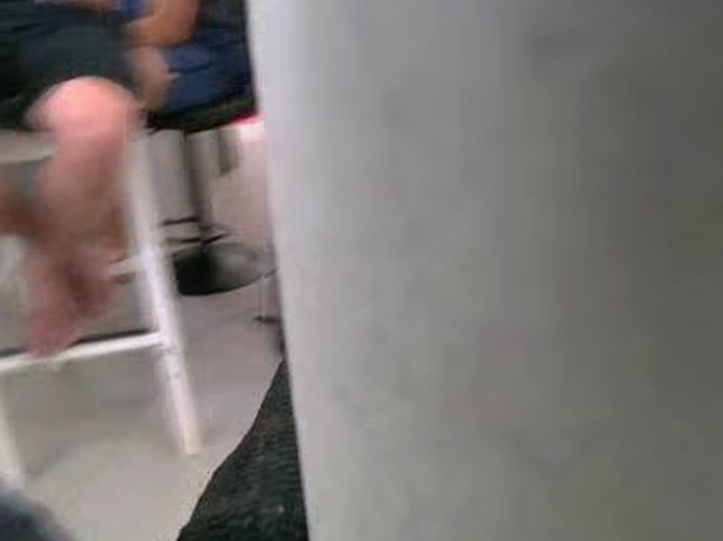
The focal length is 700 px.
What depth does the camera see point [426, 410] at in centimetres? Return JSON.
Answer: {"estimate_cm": 5.7}
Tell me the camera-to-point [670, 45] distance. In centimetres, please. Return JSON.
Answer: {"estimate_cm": 4.8}
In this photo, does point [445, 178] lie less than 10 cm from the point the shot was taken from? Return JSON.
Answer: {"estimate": true}
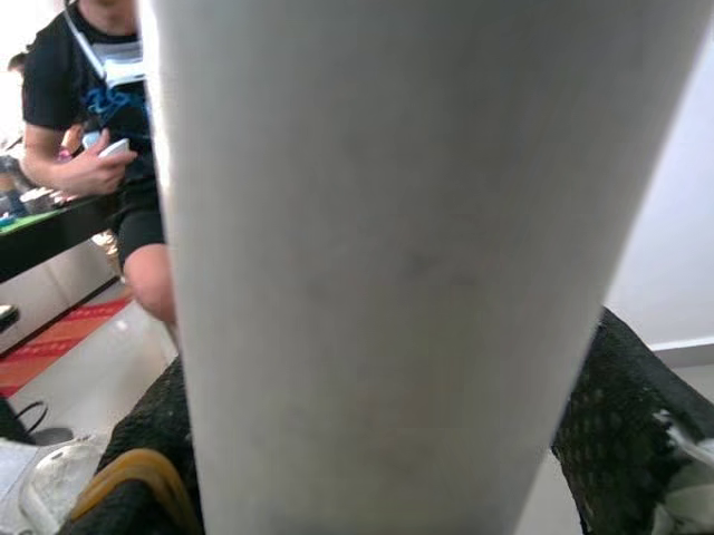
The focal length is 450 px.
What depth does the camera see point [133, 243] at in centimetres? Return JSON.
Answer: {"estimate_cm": 93.8}
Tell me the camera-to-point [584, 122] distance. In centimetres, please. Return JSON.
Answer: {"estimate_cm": 4.1}
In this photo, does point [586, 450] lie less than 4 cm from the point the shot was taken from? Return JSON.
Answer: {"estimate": false}
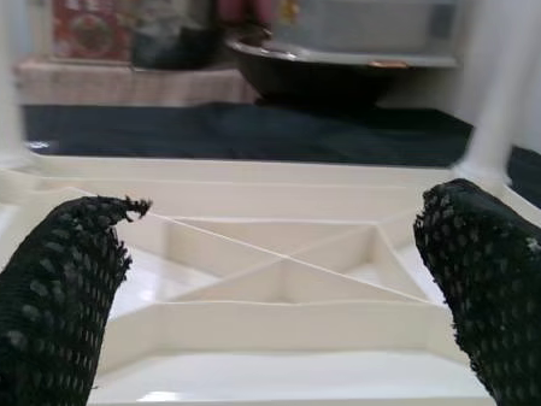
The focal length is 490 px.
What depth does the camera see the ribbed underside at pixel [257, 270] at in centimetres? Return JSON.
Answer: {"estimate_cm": 32.3}
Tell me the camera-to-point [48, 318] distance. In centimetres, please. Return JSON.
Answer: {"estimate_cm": 6.6}
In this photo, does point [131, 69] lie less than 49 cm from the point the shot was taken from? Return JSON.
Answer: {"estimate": false}
